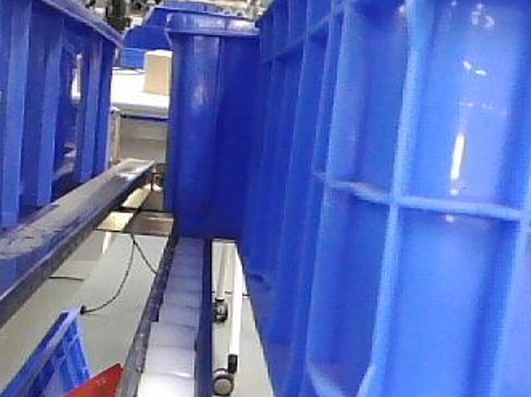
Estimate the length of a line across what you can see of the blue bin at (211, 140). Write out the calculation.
True size ≈ 17.1 cm
Edge pixels: (208, 237), (215, 16)
Size in pixels = √((215 − 208)² + (237 − 16)²) = 221 px
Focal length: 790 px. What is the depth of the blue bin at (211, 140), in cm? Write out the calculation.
Distance from the camera = focal length × true size ÷ size in pixels = 790 × 17.1 ÷ 221 = 61.1 cm
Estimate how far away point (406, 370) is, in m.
0.201
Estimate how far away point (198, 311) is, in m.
0.515
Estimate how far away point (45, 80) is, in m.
0.565
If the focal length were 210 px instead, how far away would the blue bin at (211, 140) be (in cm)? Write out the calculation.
Distance from the camera = focal length × true size ÷ size in pixels = 210 × 17.1 ÷ 221 = 16.2 cm
